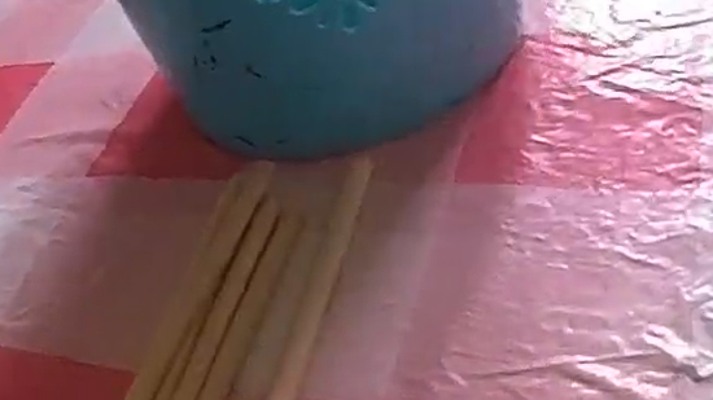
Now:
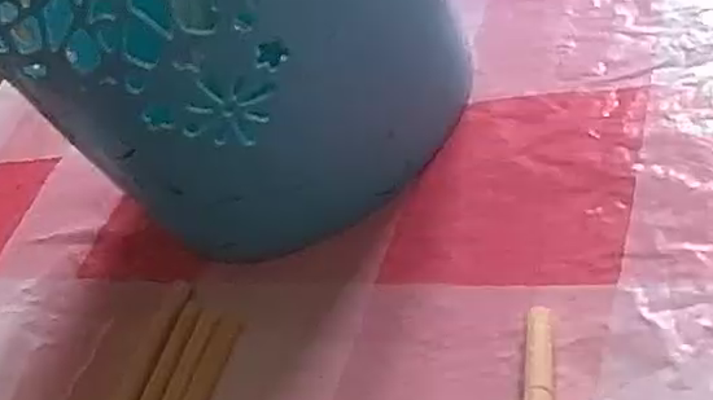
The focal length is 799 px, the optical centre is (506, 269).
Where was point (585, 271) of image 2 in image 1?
[666, 180]
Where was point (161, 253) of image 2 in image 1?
[189, 151]
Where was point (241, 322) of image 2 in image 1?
[304, 216]
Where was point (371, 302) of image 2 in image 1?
[452, 199]
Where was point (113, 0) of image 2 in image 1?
out of view
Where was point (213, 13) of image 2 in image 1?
out of view
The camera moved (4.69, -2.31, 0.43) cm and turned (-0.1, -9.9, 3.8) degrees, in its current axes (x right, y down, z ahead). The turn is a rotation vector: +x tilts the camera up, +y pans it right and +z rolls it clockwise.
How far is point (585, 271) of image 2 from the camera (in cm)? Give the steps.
Match in image 1: (666, 180)
Lens distortion: small
Without the rotation = (666, 180) rotated by (0.1, 9.9, -3.8) degrees = (809, 158)
Shift in x = 809 - 585 = 224 px
Pixels from centre = 809 - 506 = 303 px
Depth = (focal length · move right - pixels from centre · move ahead) / shift = (799 · 4.69 - 303 · 0.43) / 224 = (3747.31 - 130.29) / 224 = 3617.02 / 224 = 16.1 cm
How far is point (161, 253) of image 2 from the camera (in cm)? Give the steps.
Match in image 1: (189, 151)
Lens distortion: too large to triangulate
Estimated depth ≈ 21.0 cm
